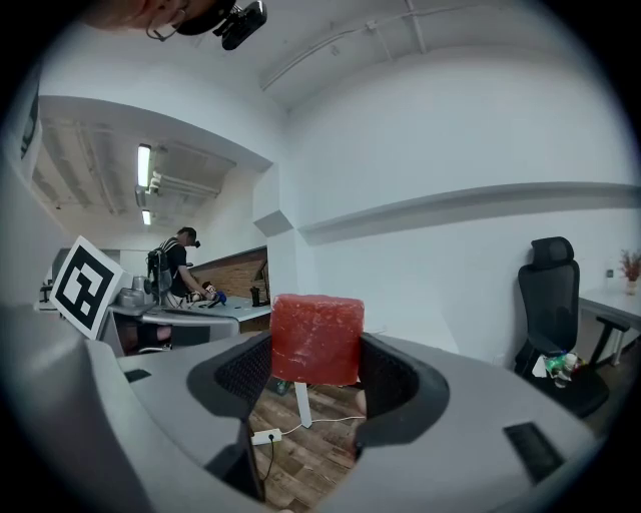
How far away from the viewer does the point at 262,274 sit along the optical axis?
1.614 metres

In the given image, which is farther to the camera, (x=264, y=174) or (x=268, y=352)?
(x=264, y=174)

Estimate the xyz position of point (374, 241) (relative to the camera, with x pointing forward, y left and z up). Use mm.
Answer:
(1084, -400, 106)

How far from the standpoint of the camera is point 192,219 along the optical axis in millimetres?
3737

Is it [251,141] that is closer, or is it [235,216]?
[251,141]

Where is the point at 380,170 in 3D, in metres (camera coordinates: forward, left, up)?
(0.907, -0.406, 0.579)

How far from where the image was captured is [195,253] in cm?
329.9

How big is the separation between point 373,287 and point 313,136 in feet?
4.777

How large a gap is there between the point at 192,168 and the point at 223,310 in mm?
2705

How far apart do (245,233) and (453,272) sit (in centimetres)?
216.3

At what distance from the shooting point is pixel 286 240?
1335 mm

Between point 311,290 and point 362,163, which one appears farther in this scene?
point 311,290

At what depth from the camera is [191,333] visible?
0.114 metres

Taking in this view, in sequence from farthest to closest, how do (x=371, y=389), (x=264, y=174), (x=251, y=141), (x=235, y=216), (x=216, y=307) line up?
(x=235, y=216)
(x=216, y=307)
(x=264, y=174)
(x=251, y=141)
(x=371, y=389)

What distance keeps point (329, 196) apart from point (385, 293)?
83.6 cm

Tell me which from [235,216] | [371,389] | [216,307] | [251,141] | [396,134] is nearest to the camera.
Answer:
[371,389]

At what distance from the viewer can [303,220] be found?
1260mm

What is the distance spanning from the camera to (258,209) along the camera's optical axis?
134.4cm

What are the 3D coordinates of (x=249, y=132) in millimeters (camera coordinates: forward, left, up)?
(1094, 648, 1141)

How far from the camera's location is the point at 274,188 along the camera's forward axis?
1.229 meters

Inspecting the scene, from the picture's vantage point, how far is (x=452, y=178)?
660 mm

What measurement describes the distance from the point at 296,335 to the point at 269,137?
179.0 cm

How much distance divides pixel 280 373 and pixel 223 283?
9.890 ft
